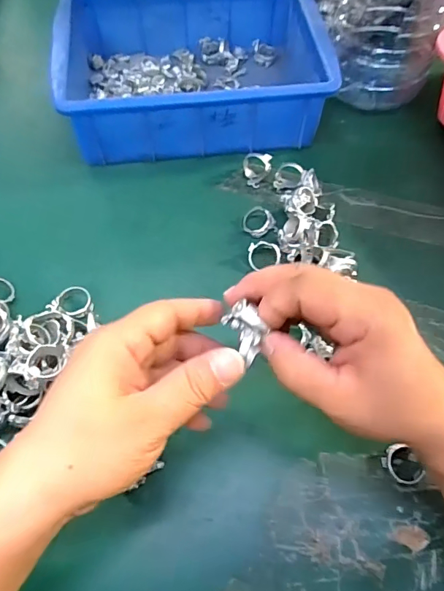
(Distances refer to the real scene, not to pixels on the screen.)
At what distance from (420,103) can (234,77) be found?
0.645 feet

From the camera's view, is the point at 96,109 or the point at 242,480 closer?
the point at 242,480

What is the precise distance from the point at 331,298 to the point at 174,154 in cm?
26.7

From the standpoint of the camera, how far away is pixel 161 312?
0.726 feet

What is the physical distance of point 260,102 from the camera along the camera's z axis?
37.7 cm

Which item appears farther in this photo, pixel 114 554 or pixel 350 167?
pixel 350 167

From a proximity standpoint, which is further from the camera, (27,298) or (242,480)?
(27,298)

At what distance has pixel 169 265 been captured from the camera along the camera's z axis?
0.370m

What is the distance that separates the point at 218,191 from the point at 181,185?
0.036m

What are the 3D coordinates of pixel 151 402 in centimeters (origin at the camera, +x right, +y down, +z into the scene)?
(-3.1, 4.7, 18.9)

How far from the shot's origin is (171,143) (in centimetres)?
40.1

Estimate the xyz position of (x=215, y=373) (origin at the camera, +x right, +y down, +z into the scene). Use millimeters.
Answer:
(-3, 36, 198)

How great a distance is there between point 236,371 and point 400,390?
76mm

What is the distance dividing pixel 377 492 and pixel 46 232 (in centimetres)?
33.0

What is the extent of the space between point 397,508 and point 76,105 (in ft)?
1.243

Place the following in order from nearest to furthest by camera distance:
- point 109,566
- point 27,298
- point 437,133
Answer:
1. point 109,566
2. point 27,298
3. point 437,133

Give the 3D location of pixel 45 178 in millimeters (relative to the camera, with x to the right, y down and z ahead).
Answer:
(-167, -111, 411)

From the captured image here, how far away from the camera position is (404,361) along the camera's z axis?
198 millimetres

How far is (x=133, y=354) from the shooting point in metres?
0.205

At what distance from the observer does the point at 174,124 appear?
38.3cm

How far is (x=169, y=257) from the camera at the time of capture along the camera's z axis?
37.4 cm

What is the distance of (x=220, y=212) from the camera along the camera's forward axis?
0.390 metres

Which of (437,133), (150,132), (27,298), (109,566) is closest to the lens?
(109,566)
